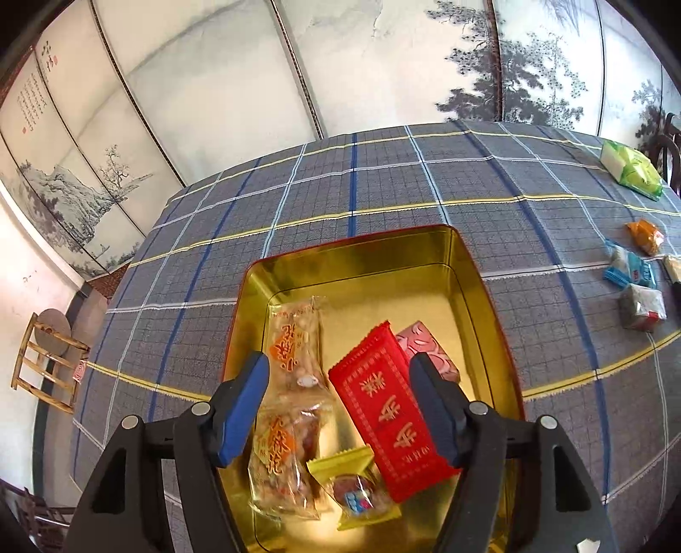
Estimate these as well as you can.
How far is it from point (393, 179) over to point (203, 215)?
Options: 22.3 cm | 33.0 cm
33.0 cm

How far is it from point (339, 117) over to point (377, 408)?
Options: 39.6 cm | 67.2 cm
67.2 cm

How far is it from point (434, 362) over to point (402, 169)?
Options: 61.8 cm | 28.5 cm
28.5 cm

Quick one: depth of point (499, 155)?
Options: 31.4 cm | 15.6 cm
31.4 cm

